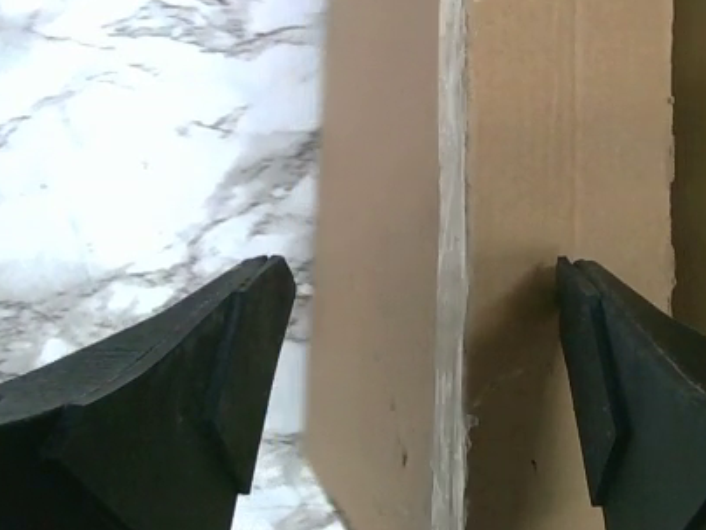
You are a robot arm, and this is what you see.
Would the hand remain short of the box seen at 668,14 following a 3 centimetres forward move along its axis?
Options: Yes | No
Yes
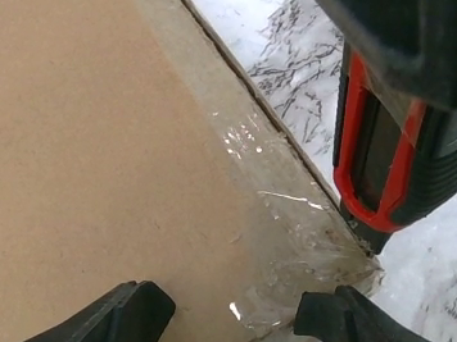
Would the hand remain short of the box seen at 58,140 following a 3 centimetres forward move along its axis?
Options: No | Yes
Yes
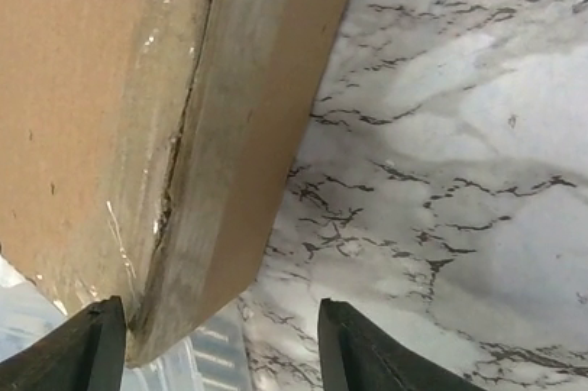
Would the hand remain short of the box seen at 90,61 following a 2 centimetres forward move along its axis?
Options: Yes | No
Yes
